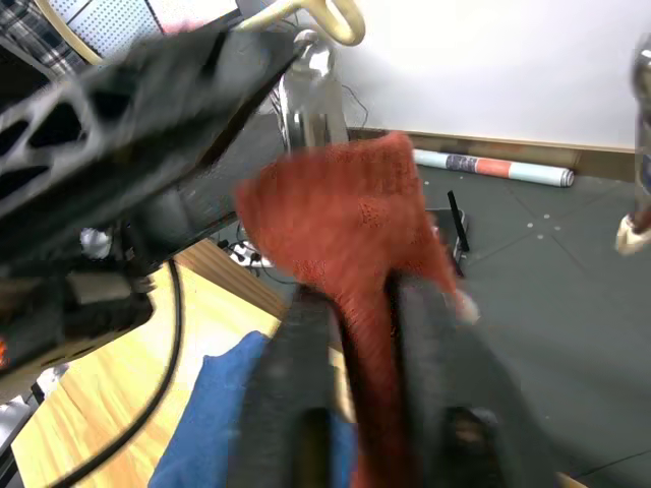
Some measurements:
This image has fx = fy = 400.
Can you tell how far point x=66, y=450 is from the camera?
16.7 in.
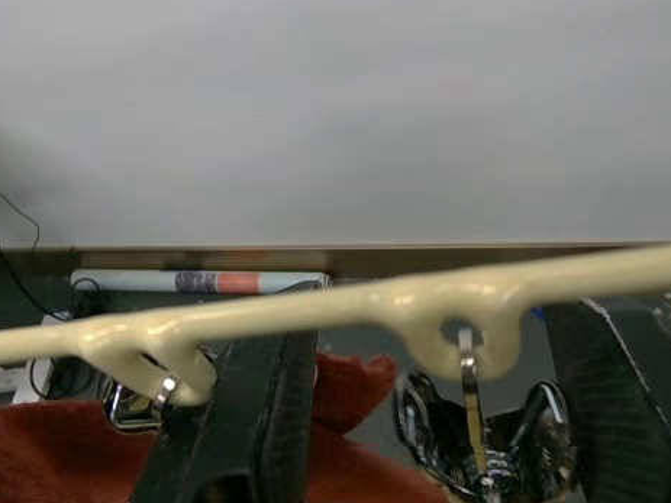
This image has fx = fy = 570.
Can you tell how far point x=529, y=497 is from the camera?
3.4 in.
